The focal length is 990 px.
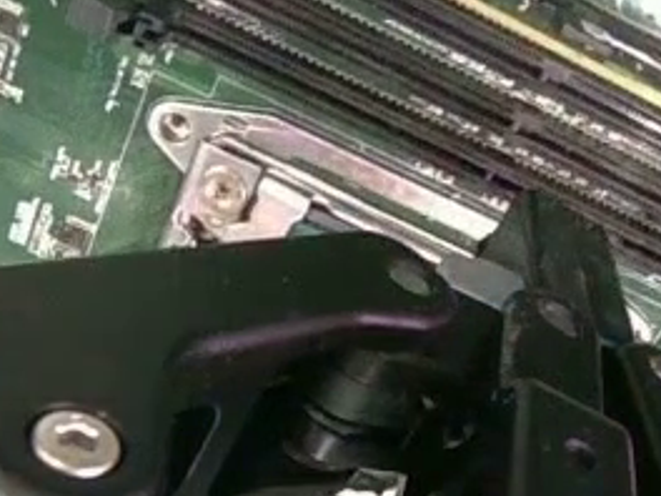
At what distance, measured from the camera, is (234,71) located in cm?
18.2

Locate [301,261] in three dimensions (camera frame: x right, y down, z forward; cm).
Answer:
(-0.3, 0.2, 10.5)

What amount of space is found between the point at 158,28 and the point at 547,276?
0.249 feet

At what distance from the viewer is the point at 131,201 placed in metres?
0.196

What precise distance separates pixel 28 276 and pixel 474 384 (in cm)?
4.9

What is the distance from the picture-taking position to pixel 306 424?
10.7 cm

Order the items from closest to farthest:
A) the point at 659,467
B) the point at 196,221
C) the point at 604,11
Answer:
the point at 659,467 < the point at 604,11 < the point at 196,221

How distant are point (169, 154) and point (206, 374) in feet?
0.344

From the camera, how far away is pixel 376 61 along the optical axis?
0.173 metres

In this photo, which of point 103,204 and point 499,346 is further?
point 103,204

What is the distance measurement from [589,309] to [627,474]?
0.041 metres

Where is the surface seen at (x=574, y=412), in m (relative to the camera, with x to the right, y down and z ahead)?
(0.024, 0.016, 0.095)

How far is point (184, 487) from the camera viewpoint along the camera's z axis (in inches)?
3.79

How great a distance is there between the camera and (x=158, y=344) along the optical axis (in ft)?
0.281

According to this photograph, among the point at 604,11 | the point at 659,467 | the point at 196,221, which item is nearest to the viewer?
the point at 659,467

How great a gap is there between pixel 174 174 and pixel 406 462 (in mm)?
97

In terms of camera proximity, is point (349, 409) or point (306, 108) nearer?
point (349, 409)

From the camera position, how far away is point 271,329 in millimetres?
94

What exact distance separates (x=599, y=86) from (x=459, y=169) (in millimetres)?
29

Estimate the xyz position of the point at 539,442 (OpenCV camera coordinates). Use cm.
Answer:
(1.9, 1.8, 8.8)

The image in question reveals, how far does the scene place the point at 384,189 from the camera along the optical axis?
185mm

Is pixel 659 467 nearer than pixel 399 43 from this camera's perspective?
Yes

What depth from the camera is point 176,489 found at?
95 millimetres
